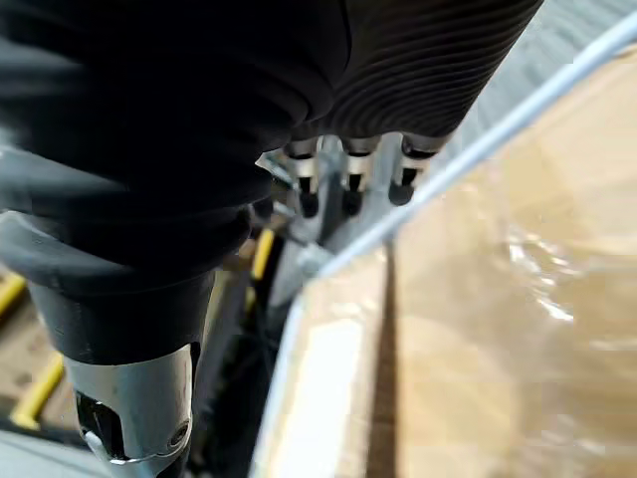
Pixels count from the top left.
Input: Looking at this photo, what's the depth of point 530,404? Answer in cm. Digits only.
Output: 10.9
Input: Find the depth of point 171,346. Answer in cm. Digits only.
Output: 6.6
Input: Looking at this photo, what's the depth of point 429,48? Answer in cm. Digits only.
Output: 6.2
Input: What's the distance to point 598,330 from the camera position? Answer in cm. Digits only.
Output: 9.9
